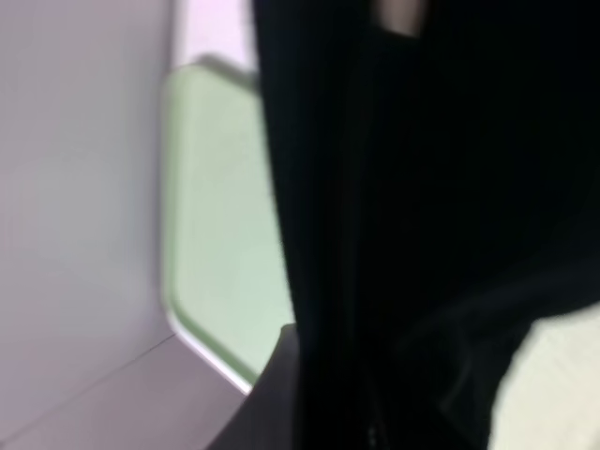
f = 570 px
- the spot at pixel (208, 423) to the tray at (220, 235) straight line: 45.3 cm
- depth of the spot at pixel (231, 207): 49.4 cm
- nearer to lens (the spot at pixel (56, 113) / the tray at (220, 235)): The spot at pixel (56, 113)
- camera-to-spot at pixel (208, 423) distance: 86.1 cm
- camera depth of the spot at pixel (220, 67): 44.6 cm
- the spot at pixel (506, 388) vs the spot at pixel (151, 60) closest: The spot at pixel (506, 388)
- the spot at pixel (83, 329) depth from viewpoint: 55.5 cm
